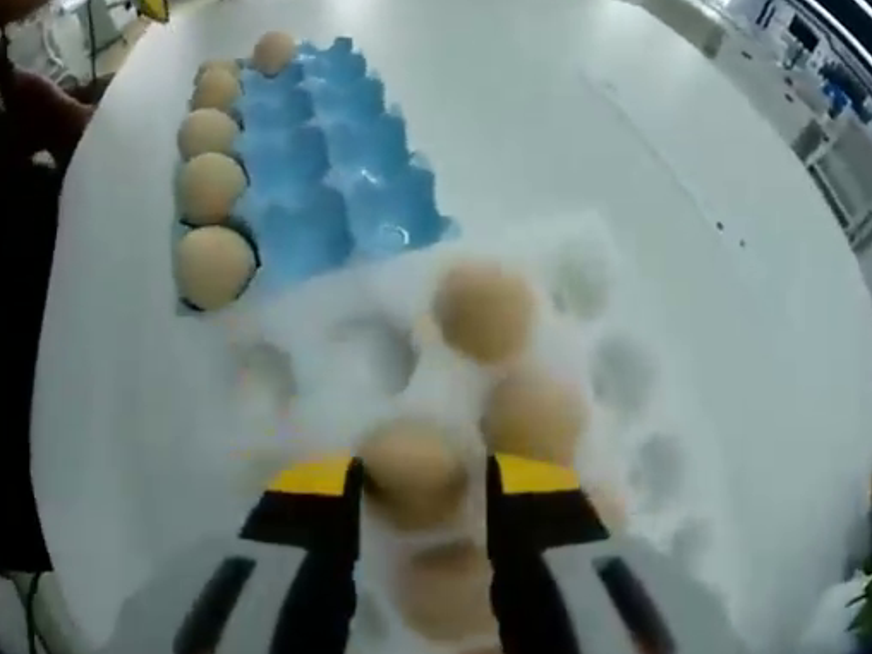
Q1. Grasp planning: width of the tan egg at (484, 308)? (Unit: metres) Answer in JSON.
A1. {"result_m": 0.043}

Q2. What is the distance between the tan egg at (484, 308) and the blue egg tray at (340, 193), measured point to point? (Unit: metres) Answer in JSON.
A2. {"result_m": 0.091}

